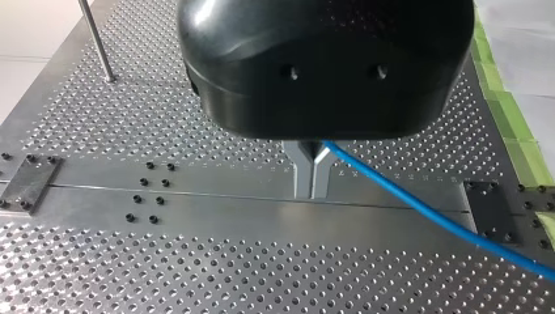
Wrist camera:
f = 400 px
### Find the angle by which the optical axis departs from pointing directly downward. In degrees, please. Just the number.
42

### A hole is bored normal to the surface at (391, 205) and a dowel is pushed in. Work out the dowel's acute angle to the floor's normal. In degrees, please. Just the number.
0

